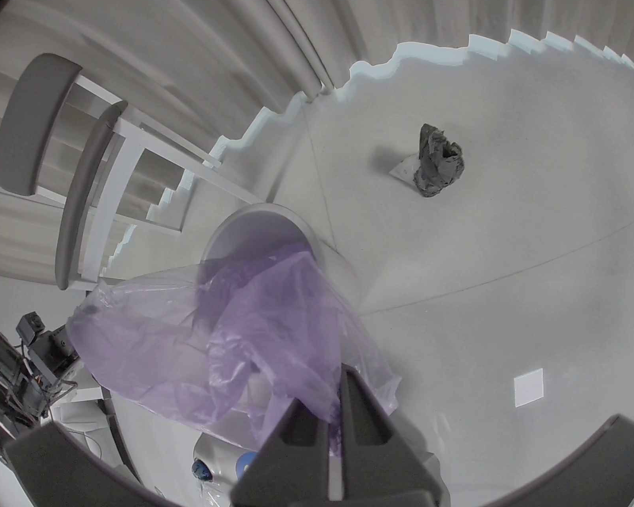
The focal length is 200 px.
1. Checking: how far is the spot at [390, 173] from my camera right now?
0.441 metres
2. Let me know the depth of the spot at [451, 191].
0.372 metres
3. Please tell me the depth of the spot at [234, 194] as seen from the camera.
0.479 metres
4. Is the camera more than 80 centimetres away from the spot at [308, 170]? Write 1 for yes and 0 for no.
0
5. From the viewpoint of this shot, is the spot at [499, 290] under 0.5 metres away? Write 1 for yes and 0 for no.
1
